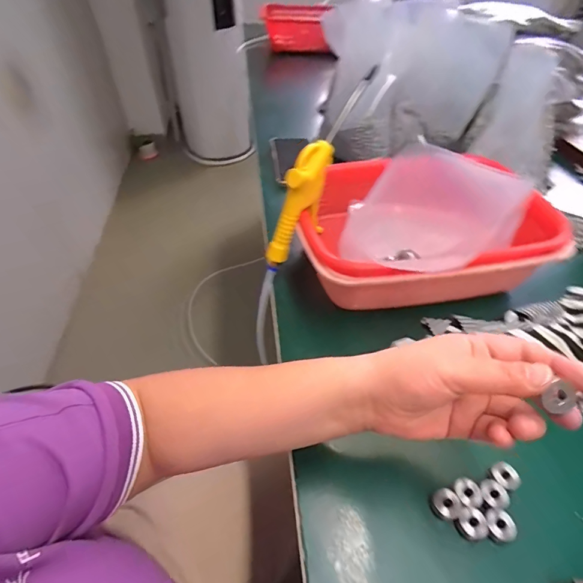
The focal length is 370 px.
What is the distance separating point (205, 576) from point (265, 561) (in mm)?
74

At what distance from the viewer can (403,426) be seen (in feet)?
0.804

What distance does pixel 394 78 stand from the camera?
1.960 feet

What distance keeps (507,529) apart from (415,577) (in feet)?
0.257

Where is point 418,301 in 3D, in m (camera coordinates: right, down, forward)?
(0.142, 0.012, 0.418)

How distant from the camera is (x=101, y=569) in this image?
0.783ft

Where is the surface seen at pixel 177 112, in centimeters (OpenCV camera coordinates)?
(-72.0, -112.9, 236.0)

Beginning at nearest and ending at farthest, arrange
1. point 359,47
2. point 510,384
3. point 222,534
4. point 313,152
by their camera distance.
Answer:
1. point 510,384
2. point 313,152
3. point 222,534
4. point 359,47

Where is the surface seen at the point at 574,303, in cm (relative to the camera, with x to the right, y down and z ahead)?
(32.7, 1.4, 43.1)

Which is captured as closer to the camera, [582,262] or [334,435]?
[334,435]

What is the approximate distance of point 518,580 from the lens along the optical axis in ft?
0.880

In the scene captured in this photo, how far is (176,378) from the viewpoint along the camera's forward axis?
1.020 ft

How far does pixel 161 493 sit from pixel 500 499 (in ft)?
1.287

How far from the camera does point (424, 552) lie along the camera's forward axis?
11.58 inches

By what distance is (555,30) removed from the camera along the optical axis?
73.3cm

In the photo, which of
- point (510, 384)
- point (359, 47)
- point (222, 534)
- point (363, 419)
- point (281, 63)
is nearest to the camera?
point (510, 384)

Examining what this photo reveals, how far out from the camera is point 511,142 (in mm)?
536

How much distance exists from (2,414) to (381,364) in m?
0.233

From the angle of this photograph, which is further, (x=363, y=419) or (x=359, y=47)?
(x=359, y=47)

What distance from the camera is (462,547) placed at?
0.288 metres

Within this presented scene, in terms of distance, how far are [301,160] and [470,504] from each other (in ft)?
1.095

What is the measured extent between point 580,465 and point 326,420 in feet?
0.772

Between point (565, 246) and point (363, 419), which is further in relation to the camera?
point (565, 246)
